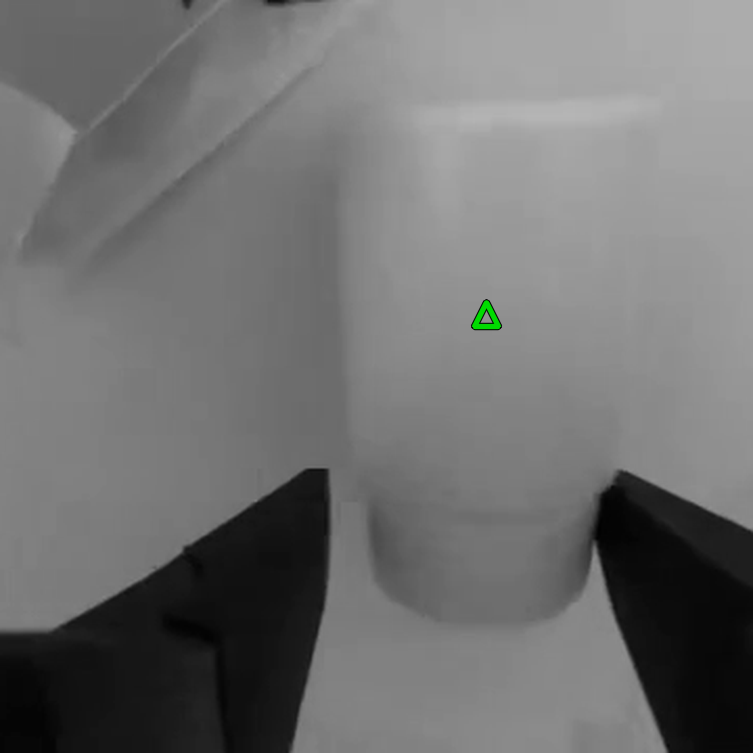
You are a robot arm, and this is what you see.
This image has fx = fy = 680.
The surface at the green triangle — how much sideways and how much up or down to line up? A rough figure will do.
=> right by 0 cm; up by 3 cm
